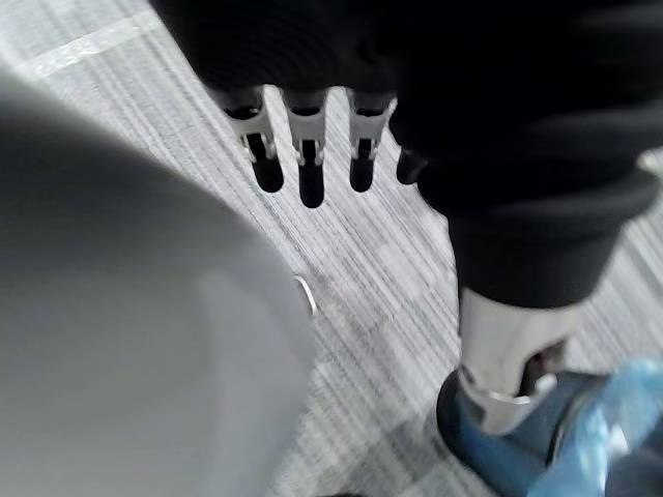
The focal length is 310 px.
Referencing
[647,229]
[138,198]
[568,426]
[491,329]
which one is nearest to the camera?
[491,329]

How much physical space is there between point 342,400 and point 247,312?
365 mm

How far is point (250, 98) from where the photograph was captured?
0.115 metres

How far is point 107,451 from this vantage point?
0.348ft

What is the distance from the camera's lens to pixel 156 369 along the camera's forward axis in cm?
12.0

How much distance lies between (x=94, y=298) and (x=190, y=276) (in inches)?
1.32

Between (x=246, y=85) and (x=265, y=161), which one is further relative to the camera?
(x=265, y=161)

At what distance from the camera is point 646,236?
654mm

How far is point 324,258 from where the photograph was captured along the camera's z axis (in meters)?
0.500

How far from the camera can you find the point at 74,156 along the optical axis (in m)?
0.113

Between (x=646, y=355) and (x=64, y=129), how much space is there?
0.874 m

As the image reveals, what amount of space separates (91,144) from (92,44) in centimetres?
55.6

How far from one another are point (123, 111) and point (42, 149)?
47.6cm

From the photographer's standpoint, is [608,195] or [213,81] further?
[213,81]

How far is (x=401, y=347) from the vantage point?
0.499 meters

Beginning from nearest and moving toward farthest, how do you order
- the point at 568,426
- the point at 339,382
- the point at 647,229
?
the point at 568,426, the point at 339,382, the point at 647,229

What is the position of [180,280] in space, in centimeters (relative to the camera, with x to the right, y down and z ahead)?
(-6.7, 1.0, 13.0)

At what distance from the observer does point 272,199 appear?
501 millimetres

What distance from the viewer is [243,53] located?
0.223ft

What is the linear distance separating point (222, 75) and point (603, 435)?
13.09 inches

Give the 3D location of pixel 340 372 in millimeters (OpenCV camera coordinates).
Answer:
(-2, 174, 472)

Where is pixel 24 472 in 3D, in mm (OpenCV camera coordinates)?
(-94, 64, 89)

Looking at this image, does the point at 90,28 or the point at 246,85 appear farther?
the point at 90,28
